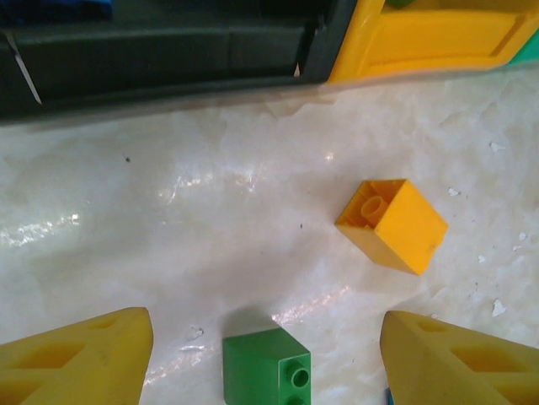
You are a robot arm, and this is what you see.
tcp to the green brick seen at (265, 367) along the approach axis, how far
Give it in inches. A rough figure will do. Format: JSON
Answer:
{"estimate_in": 1}
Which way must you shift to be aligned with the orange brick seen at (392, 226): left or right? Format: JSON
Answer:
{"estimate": "right"}
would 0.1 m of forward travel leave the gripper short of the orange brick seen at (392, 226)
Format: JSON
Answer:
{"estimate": false}
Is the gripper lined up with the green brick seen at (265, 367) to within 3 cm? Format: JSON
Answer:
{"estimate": false}
